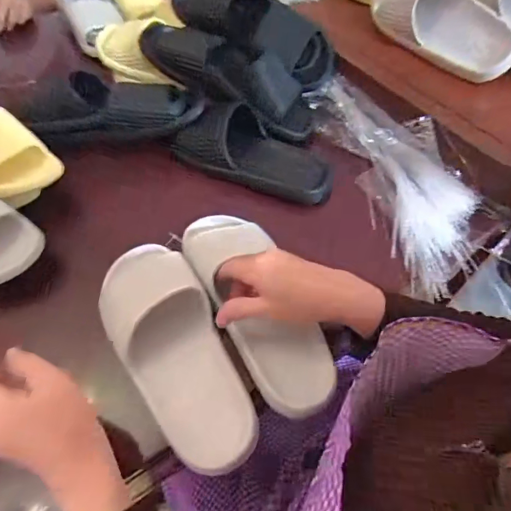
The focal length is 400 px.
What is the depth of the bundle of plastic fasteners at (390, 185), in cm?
57.8
